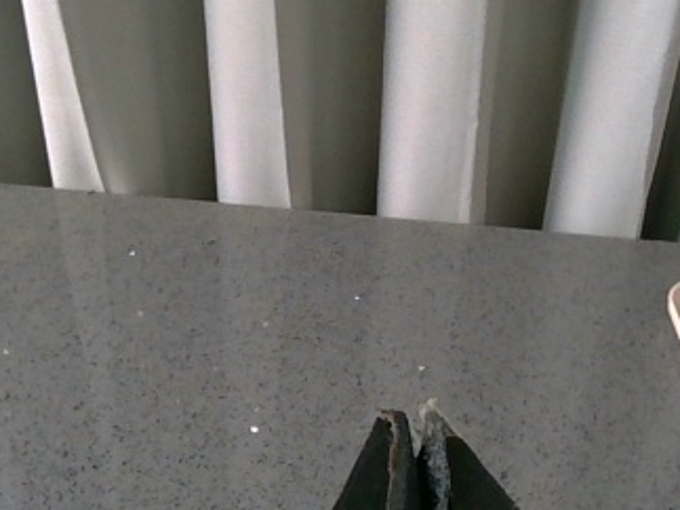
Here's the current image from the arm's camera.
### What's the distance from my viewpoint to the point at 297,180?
65.7 cm

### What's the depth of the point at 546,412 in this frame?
47.3 cm

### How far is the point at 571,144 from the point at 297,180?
20.7 cm

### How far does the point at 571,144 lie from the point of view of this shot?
61.6 cm

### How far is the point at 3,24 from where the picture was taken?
64.1 cm

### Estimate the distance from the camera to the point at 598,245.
63.8 cm

